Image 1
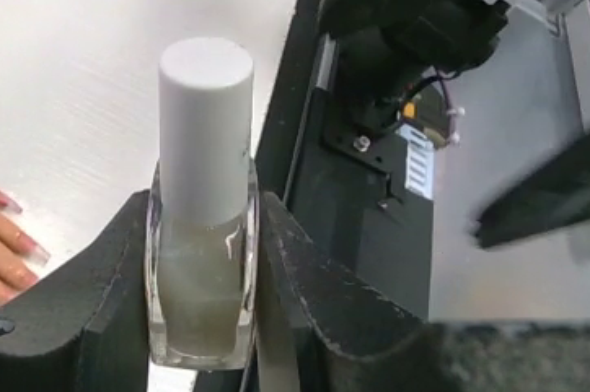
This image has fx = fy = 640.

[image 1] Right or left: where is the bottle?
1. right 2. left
2
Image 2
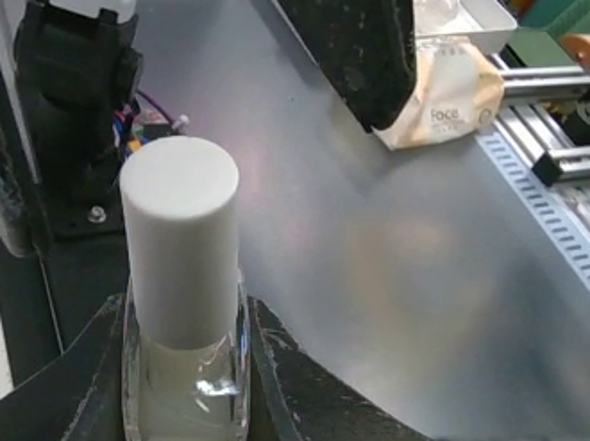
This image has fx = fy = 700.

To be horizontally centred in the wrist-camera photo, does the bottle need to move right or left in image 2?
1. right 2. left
1
